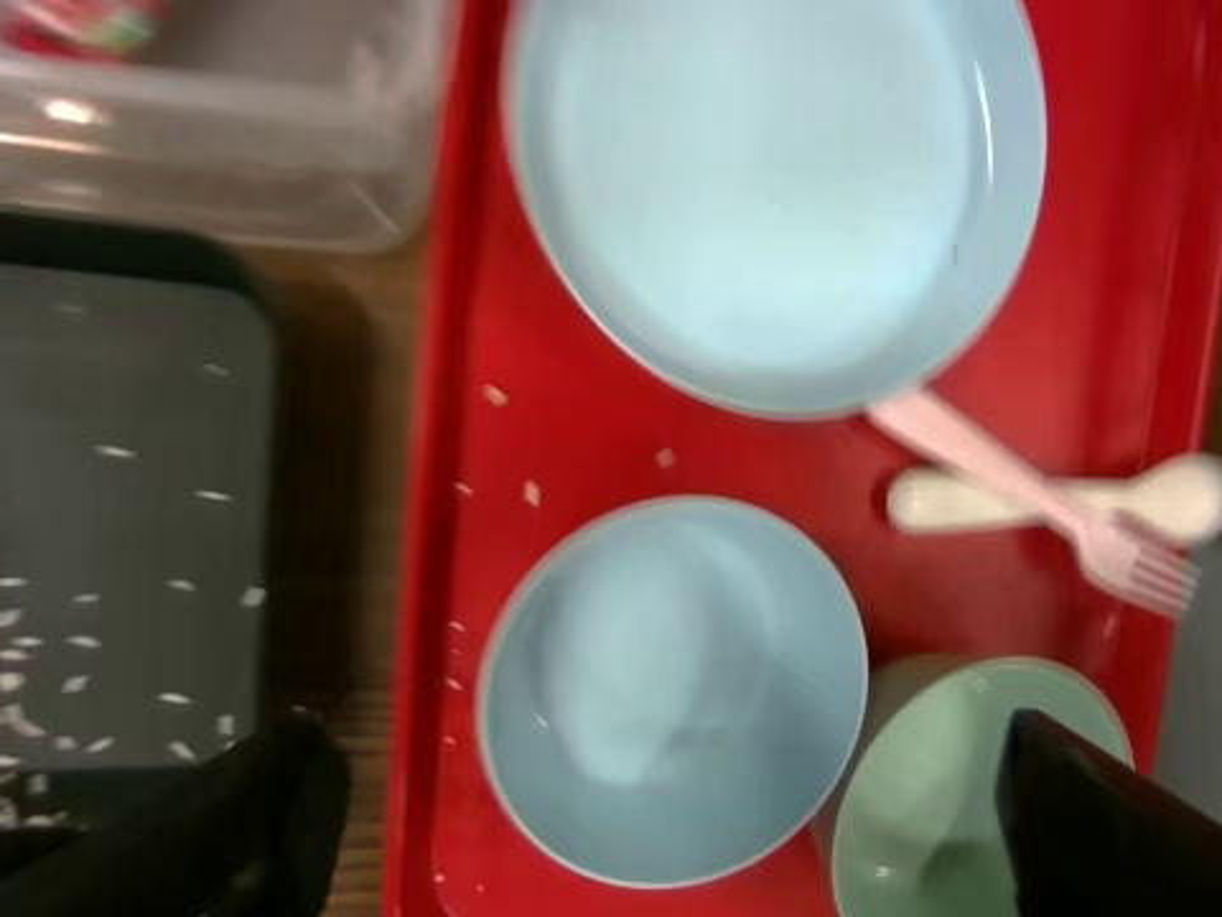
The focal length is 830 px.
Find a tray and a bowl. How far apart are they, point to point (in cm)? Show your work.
Tray: at (1083, 378), depth ≈ 32.4 cm
Bowl: at (675, 676), depth ≈ 28.9 cm
Offset in the image plane ≈ 19.4 cm
Depth offset = 32.4 − 28.9 = 3.5 cm
Total distance = √(offset in the image plane² + depth offset²) = √(19.4² + 3.5²) = 19.7 cm
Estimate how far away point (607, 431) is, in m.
0.277
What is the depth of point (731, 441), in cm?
28.9
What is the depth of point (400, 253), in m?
0.255
